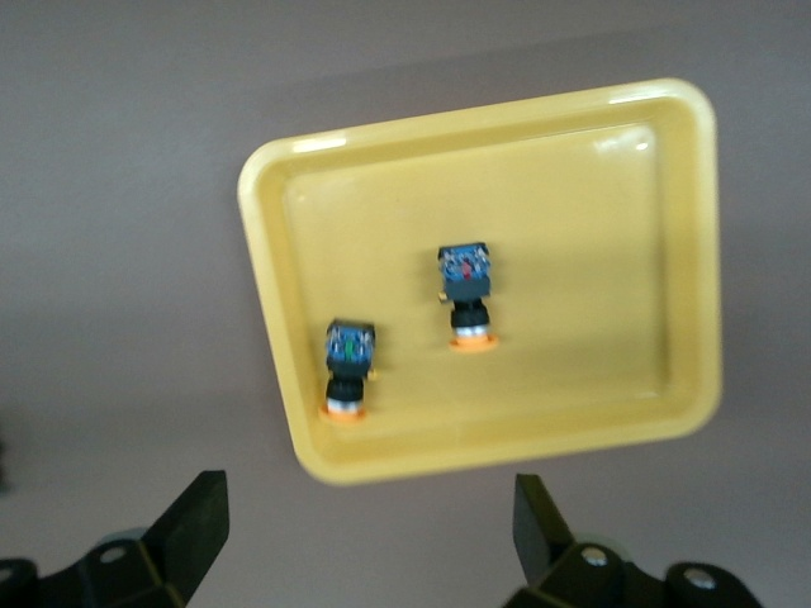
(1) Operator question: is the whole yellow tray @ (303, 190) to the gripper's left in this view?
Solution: yes
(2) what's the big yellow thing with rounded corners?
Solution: It's a shallow rectangular tray.
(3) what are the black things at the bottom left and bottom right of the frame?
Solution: They look like the gripper's own fingers or jaws.
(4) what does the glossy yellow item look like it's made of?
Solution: It looks like smooth, shiny plastic.
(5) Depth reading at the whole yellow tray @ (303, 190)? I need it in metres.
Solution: 0.37m
